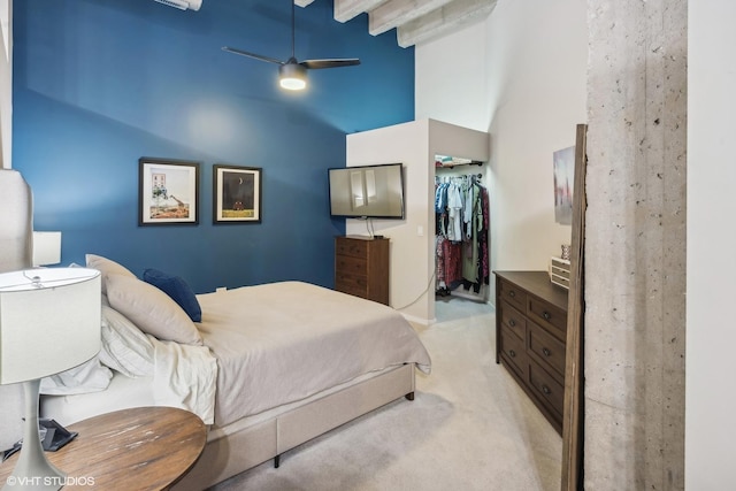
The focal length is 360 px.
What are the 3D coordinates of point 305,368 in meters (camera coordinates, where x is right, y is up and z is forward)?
(-0.34, -0.67, 1.97)

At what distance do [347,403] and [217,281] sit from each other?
265 cm

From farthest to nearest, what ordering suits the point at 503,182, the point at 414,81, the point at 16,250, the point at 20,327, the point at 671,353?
the point at 414,81 > the point at 503,182 > the point at 16,250 > the point at 671,353 > the point at 20,327

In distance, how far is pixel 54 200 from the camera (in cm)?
322

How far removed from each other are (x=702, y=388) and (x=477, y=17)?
593cm

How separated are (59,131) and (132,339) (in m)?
2.80

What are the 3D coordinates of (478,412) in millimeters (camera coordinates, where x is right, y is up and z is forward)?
(757, -1138, 2486)

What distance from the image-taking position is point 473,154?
16.5 ft

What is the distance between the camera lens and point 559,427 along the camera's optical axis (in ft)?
7.09

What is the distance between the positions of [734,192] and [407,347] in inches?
79.0

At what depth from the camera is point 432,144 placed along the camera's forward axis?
4.35 metres

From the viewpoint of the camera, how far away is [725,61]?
29.1 inches

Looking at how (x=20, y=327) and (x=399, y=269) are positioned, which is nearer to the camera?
(x=20, y=327)

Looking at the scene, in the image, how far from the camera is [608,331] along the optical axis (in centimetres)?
120

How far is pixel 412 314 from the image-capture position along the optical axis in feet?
15.3

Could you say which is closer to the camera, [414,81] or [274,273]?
[274,273]

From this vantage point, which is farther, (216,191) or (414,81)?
(414,81)

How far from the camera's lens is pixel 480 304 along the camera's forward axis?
546cm

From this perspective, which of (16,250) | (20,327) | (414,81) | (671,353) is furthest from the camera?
(414,81)

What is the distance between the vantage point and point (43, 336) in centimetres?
86

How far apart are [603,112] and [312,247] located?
13.7 feet

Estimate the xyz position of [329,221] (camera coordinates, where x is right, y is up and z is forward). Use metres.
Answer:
(-0.55, 0.35, 5.23)

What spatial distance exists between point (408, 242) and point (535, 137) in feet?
6.07
